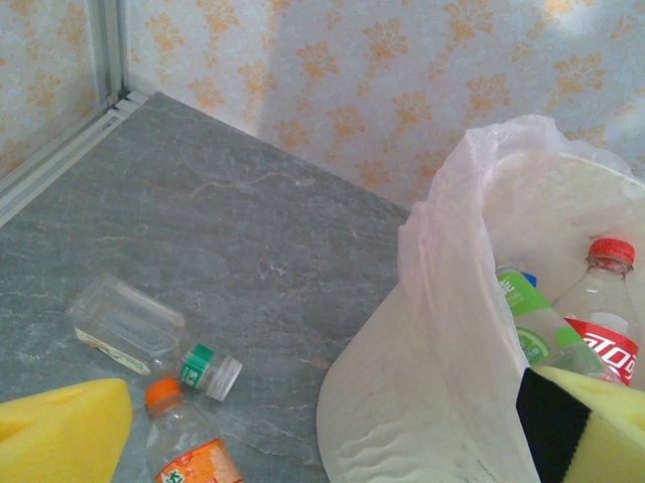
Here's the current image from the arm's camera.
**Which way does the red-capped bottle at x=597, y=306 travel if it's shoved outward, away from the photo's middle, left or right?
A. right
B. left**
A.

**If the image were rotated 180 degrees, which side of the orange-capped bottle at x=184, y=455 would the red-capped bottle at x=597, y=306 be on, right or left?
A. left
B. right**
A.

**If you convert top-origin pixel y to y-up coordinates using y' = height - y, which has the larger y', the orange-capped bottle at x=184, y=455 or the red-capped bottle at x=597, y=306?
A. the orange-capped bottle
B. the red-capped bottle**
B.

